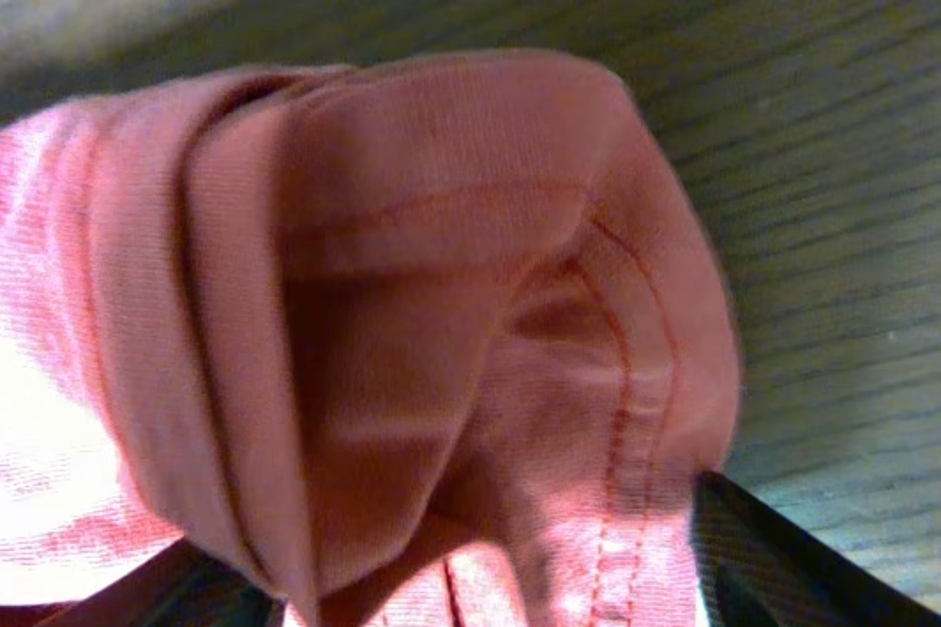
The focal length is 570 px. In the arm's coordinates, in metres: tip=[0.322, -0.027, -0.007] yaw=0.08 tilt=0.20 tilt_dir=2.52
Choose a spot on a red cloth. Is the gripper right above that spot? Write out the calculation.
Red cloth: at (327, 297)
Going straight down, the gripper lands at: (487, 525)
Error right in the picture ~ -0.018 m
Error up in the picture ~ 0.043 m
Picture right, in the arm's axes = (cos(yaw), sin(yaw)) = (cos(0.08), sin(0.08)) = (0.997, 0.080)
Picture up, in the arm's axes = (-sin(yaw), cos(yaw)) = (-0.080, 0.997)
Move = error right * picture right + error up * picture up = -0.018 * (0.997, 0.080) + 0.043 * (-0.080, 0.997) = (-0.021, 0.041) m
New position = tip + move = (0.322, -0.027) + (-0.021, 0.041) = (0.301, 0.014) m
Length of the move = sqrt((-0.021)**2 + 0.041**2) = 0.046 m
Lined up (within 0.02 m)? 0.046 >= 0.02, so no
